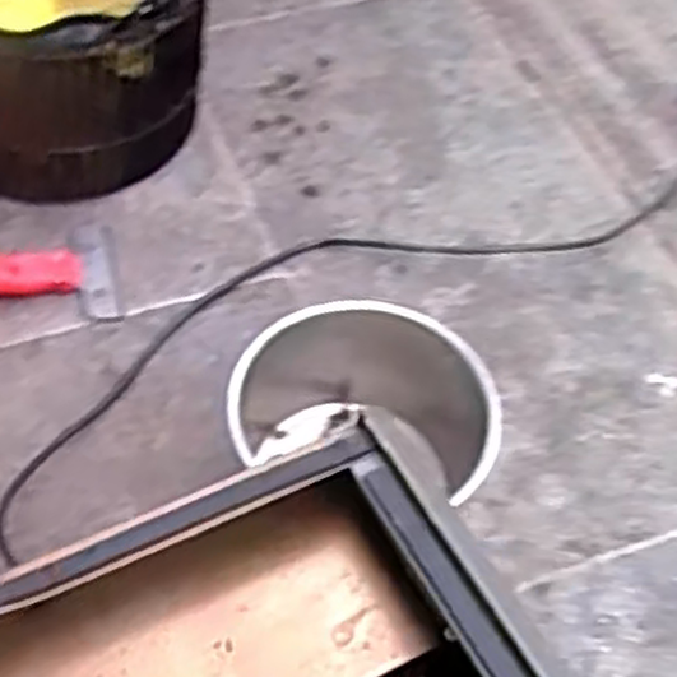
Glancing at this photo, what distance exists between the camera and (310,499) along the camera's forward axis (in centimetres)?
40.9

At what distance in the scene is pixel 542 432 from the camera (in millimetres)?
729

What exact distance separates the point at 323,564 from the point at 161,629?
67 millimetres

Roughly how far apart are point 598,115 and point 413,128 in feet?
0.54

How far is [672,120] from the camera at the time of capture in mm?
922

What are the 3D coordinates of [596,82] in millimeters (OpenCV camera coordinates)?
(232, -232, 948)

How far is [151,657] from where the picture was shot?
36.7cm

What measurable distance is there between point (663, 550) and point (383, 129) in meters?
0.42

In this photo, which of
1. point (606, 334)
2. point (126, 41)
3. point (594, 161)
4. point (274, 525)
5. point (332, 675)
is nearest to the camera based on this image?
point (332, 675)

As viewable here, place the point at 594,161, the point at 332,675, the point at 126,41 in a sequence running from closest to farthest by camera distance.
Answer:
the point at 332,675, the point at 126,41, the point at 594,161

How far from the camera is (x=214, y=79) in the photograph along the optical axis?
92.2 cm

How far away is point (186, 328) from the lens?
29.43 inches

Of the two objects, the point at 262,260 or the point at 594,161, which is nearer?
the point at 262,260

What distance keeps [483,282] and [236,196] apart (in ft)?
0.69

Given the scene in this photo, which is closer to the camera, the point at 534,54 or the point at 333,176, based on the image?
the point at 333,176

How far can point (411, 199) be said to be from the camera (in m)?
0.84

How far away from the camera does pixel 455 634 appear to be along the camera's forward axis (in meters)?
0.35

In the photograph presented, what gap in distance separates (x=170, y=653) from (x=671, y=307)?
0.56m

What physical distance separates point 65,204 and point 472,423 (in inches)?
14.16

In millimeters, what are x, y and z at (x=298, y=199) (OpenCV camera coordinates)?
(-33, -113, 839)

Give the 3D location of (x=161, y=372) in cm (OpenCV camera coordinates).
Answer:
(-12.7, 2.5, 72.3)

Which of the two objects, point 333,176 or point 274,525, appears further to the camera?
point 333,176

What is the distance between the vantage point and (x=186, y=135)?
0.85m
